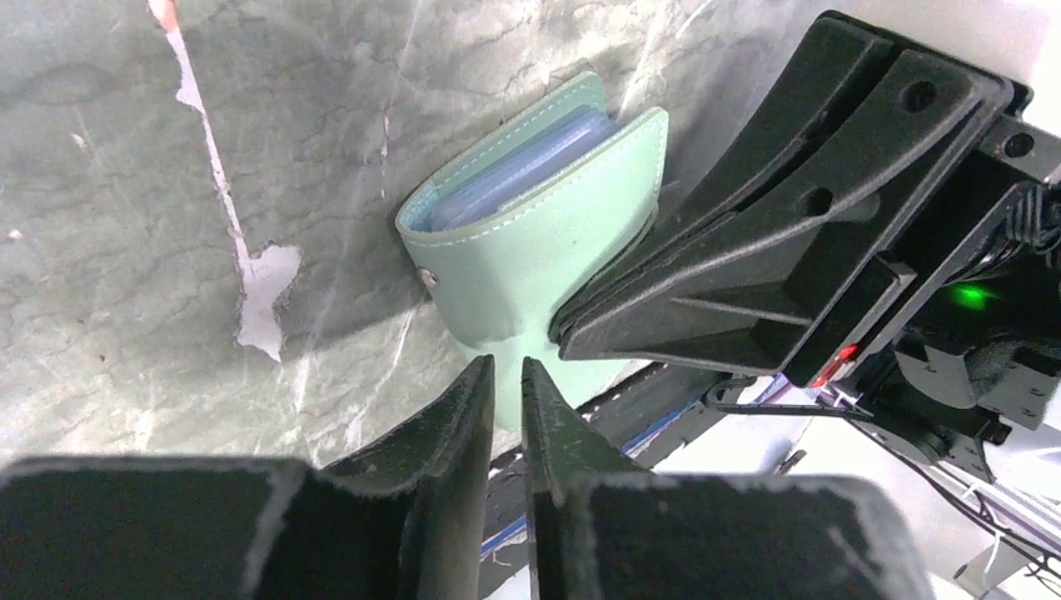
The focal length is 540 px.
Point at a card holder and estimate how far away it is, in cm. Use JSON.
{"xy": [506, 265], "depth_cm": 14.1}
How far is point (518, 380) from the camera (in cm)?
18.3
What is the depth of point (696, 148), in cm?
21.1
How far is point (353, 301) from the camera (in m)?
0.14
